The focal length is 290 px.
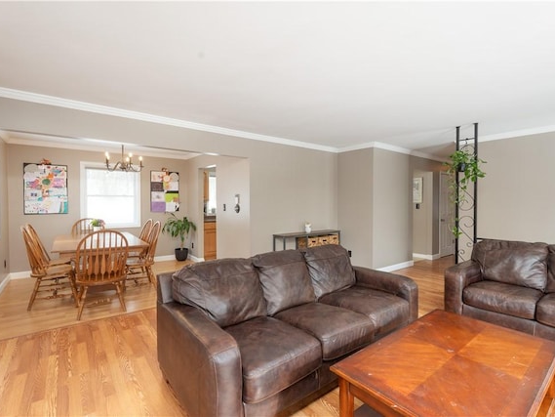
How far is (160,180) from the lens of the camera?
20.5ft

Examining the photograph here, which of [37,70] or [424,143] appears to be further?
[424,143]

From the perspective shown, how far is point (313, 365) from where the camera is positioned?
68.8 inches

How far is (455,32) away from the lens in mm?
1808

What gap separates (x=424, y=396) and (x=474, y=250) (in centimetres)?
269

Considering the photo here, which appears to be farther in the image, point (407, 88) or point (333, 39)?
point (407, 88)

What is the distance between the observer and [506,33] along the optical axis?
5.95 feet

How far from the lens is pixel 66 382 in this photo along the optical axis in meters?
2.13

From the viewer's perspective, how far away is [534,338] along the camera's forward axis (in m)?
1.75

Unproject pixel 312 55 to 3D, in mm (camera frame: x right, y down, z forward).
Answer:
(253, -1097, 2095)

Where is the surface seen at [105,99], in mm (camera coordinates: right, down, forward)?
(-1712, -1091, 2961)

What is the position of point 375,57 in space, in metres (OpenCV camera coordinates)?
(0.71, -1.10, 2.12)

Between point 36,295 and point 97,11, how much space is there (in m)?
3.87

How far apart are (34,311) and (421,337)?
163 inches

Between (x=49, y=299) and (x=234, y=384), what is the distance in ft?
12.3

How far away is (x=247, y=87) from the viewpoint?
8.80 ft

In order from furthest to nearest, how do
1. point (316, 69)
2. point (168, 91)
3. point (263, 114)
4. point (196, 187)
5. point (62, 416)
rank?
point (196, 187), point (263, 114), point (168, 91), point (316, 69), point (62, 416)

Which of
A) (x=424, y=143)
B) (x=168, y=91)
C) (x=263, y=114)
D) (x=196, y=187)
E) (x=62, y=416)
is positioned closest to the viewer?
(x=62, y=416)

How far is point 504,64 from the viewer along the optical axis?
2219 mm

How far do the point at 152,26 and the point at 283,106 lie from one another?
1661 mm

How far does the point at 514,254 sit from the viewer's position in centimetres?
298

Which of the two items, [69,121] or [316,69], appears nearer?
[316,69]

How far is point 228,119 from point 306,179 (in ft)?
6.60
